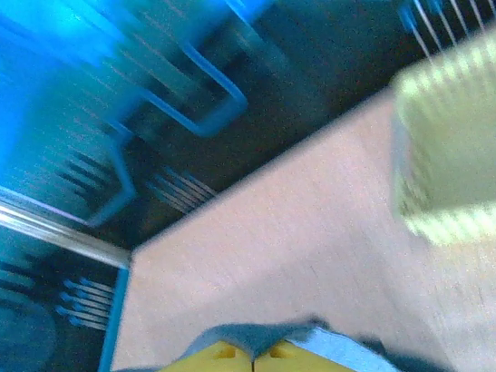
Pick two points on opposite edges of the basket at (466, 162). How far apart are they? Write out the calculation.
True size ≈ 23.0 cm
Opposite edges: (465, 43), (465, 240)
Size in the image = 240 − 43 = 197 px
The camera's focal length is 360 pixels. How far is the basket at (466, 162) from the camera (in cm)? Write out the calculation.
Distance = focal length × true size / size in the image = 360 × 23.0 / 197 = 42.0 cm
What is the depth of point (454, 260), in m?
0.40
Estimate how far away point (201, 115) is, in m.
0.65
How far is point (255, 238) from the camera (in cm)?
67.6
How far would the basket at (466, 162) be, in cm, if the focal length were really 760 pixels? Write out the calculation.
Distance = focal length × true size / size in the image = 760 × 23.0 / 197 = 88.7 cm
